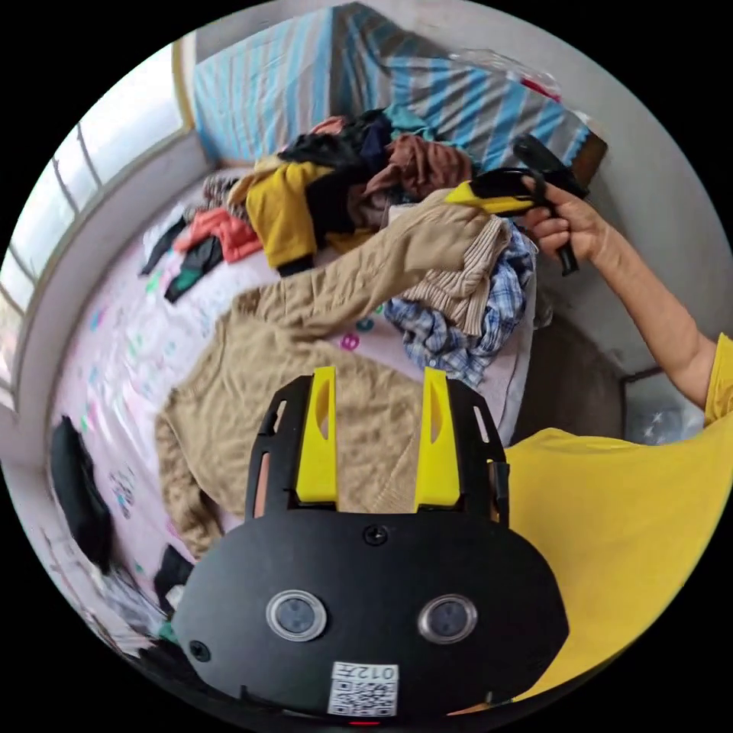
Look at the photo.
The beige cotton jacket at (267, 359) from pixel (232, 231), distance? Give it in centimeters. A rough figure will do. Reply in plain English. If something is missing from the image, reply None.
It comes to 50 centimeters.

Would you say pixel (263, 313) lies more than 80 centimeters from where the camera is?
No.

